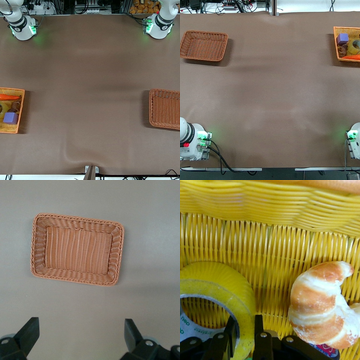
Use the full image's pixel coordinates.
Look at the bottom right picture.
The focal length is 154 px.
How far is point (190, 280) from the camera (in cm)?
11.8
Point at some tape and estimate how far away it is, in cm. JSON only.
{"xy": [196, 305], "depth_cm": 18.8}
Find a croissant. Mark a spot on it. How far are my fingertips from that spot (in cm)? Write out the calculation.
Where the fingertips would meet: pixel (246, 322), depth ~ 16.4 cm
Croissant: pixel (326, 305), depth ~ 13.8 cm
Forward = object depth - fingertip depth = 13.8 - 16.4 = -2.6 cm
Right of the fingertips ~ 7.5 cm
Down from the fingertips ~ -2.5 cm
Distance = sqrt(forward**2 + right**2 + down**2) = sqrt((-2.6)**2 + 7.5**2 + (-2.5)**2) = 8.3 cm
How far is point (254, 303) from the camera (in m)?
0.161
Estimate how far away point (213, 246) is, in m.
0.165
